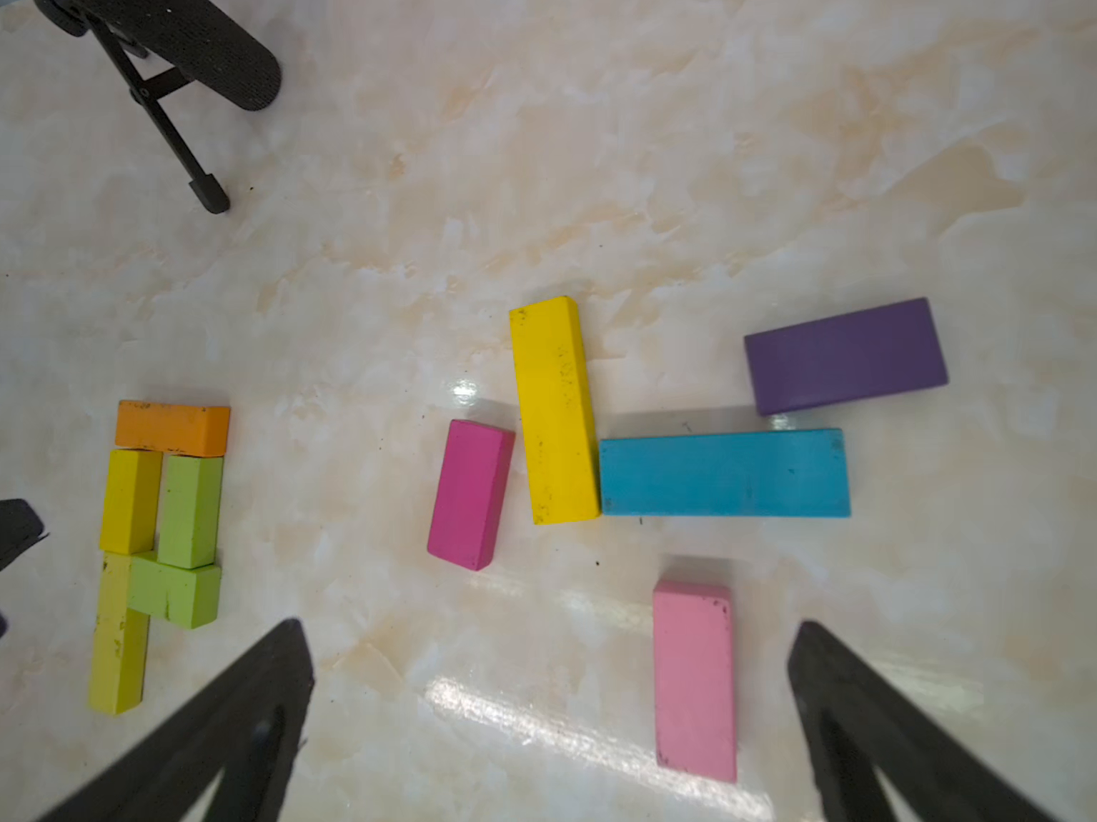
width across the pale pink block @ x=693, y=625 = 3 cm
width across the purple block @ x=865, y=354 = 3 cm
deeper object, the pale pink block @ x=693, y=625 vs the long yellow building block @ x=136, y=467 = The long yellow building block
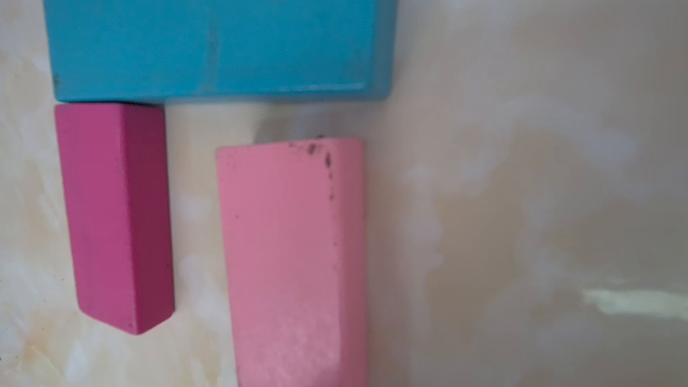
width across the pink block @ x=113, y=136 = 3 cm
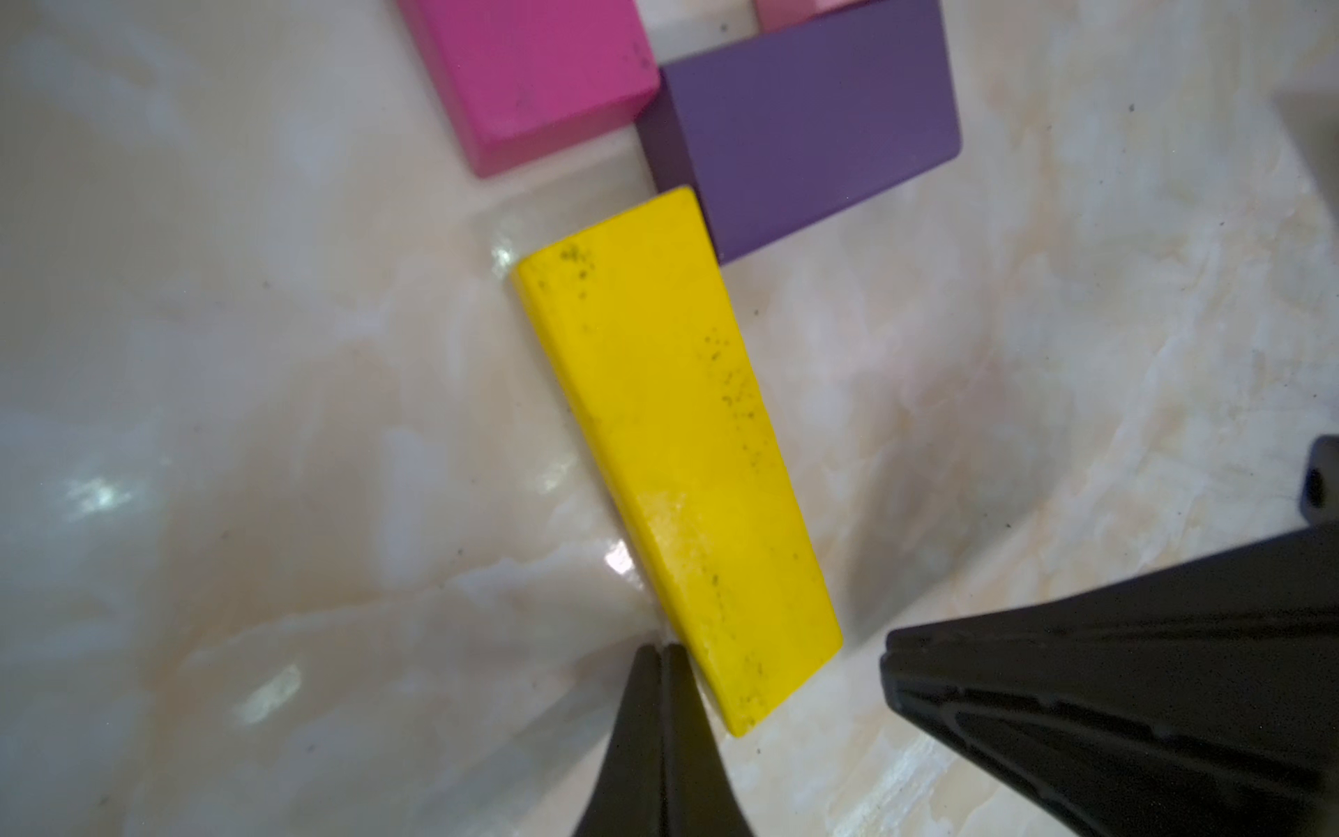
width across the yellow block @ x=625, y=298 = 3 cm
